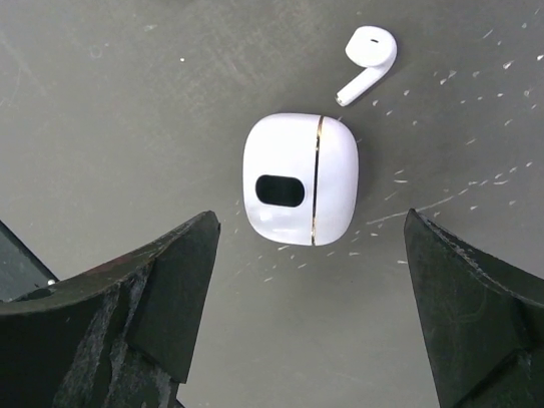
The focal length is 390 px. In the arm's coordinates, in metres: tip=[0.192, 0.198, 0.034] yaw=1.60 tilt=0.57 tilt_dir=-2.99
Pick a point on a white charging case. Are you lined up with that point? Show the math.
White charging case: at (302, 156)
Going straight down, the gripper lands at: (311, 221)
Error right in the image ≈ -0.003 m
Error up in the image ≈ 0.026 m
Image right, in the arm's axes = (cos(yaw), sin(yaw)) = (cos(1.60), sin(1.60)) = (-0.029, 1.000)
Image up, in the arm's axes = (-sin(yaw), cos(yaw)) = (-1.000, -0.029)
Move = error right × image right + error up × image up = -0.003 × (-0.029, 1.000) + 0.026 × (-1.000, -0.029) = (-0.026, -0.004) m
New position = tip + move = (0.192, 0.198) + (-0.026, -0.004) = (0.166, 0.194) m
Length of the move = √((-0.026)² + (-0.004)²) = 0.026 m
Lined up (within 0.02 m)? 0.026 ≥ 0.02, so no
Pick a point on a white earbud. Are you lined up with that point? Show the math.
White earbud: at (371, 49)
Going straight down, the gripper lands at: (311, 221)
Error right in the image ≈ 0.020 m
Error up in the image ≈ 0.063 m
Image right, in the arm's axes = (cos(yaw), sin(yaw)) = (cos(1.60), sin(1.60)) = (-0.029, 1.000)
Image up, in the arm's axes = (-sin(yaw), cos(yaw)) = (-1.000, -0.029)
Move = error right × image right + error up × image up = 0.020 × (-0.029, 1.000) + 0.063 × (-1.000, -0.029) = (-0.064, 0.018) m
New position = tip + move = (0.192, 0.198) + (-0.064, 0.018) = (0.128, 0.216) m
Length of the move = √((-0.064)² + 0.018²) = 0.066 m
Lined up (within 0.02 m)? 0.066 ≥ 0.02, so no
